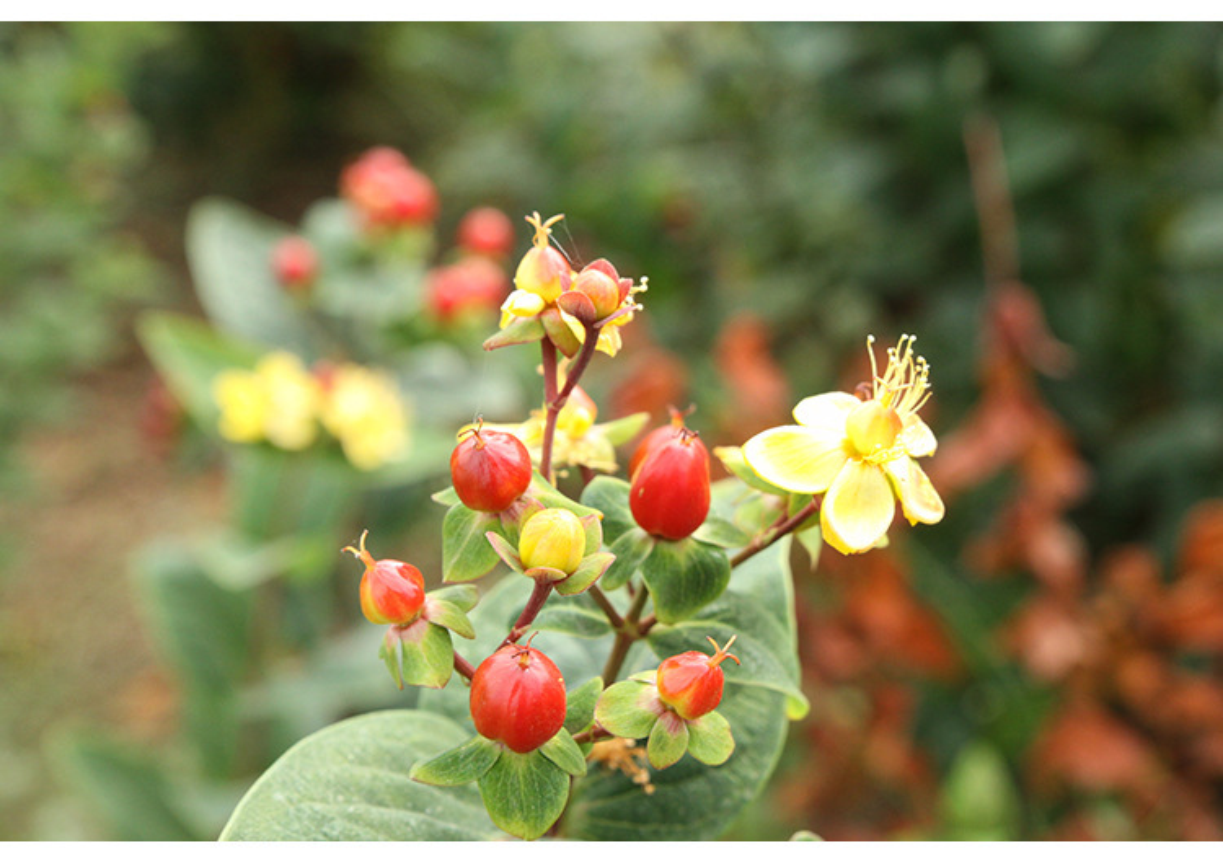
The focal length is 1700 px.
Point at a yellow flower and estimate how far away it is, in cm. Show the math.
Position in the image: (858, 454)
Edge pixels: (821, 525), (928, 366)
Apparent size = sqrt((928 - 821)^2 + (525 - 366)^2) = 192 px
Physical size: about 2.2 cm
Distance from the camera = focal length * physical size / apparent size = 1700 * 2.2 / 192 = 19.5 cm
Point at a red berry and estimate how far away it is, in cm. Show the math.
Position in the image: (672, 488)
Edge pixels: (659, 537), (687, 429)
Apparent size = sqrt((687 - 659)^2 + (537 - 429)^2) = 112 px
Physical size: about 1.3 cm
Distance from the camera = focal length * physical size / apparent size = 1700 * 1.3 / 112 = 19.7 cm
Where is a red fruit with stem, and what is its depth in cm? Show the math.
Position in the image: (517, 698)
Edge pixels: (509, 644), (527, 752)
Apparent size = sqrt((527 - 509)^2 + (752 - 644)^2) = 109 px
Physical size: about 1.2 cm
Distance from the camera = focal length * physical size / apparent size = 1700 * 1.2 / 109 = 18.7 cm
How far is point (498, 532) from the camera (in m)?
0.195
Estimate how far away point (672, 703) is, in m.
0.190
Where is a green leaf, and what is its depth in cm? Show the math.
Position in the image: (361, 785)
Edge pixels: (243, 798), (475, 788)
Apparent size = sqrt((475 - 243)^2 + (798 - 788)^2) = 232 px
Physical size: about 2.9 cm
Distance from the camera = focal length * physical size / apparent size = 1700 * 2.9 / 232 = 21.2 cm
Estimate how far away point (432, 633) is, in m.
0.192
